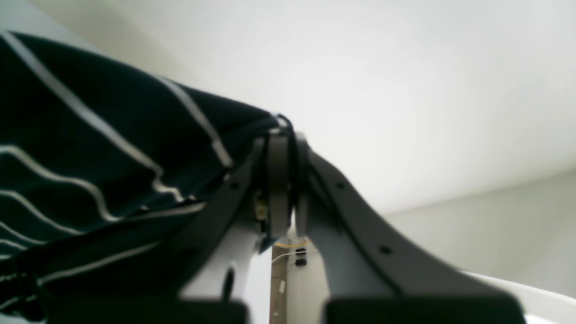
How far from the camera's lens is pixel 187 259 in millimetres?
56

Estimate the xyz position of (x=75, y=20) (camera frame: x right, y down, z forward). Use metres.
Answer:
(-0.394, -0.263, 0.448)

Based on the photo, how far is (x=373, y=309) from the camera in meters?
0.039

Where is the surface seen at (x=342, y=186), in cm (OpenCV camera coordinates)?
(1.8, 0.8, 8.5)

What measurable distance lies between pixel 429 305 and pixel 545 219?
4.452 feet

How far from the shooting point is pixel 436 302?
0.126ft

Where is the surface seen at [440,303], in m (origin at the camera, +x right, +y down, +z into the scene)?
(0.024, 0.022, 0.038)

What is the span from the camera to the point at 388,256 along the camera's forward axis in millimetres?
57

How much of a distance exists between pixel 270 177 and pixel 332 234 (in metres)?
0.034

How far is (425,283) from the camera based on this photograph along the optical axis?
0.050 m

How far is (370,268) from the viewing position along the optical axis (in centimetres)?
5.5

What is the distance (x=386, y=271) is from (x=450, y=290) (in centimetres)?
1.2

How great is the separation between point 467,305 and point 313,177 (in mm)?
58

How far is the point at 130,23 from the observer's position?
46.5 cm

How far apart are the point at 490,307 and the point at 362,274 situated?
26 mm

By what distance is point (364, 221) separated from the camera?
0.224ft

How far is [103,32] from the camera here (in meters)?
0.477
